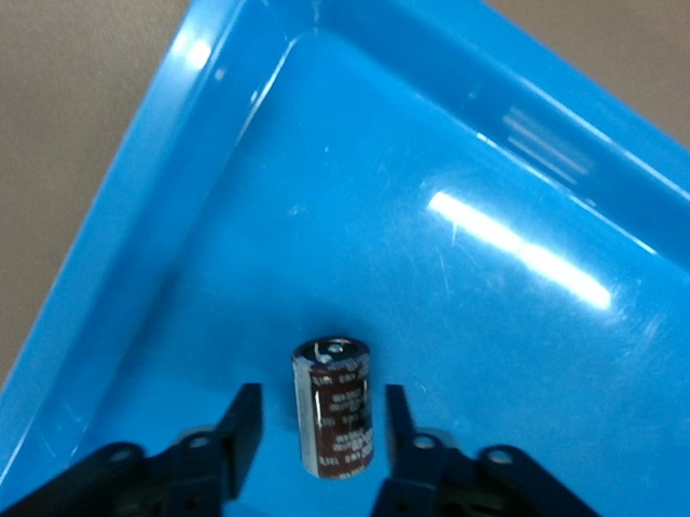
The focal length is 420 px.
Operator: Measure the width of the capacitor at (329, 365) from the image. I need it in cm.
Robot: Best guess: 2.7 centimetres.
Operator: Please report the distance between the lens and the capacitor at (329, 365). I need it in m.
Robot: It's about 0.152 metres away.
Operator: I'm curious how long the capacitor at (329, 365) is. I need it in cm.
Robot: close to 5.3 centimetres
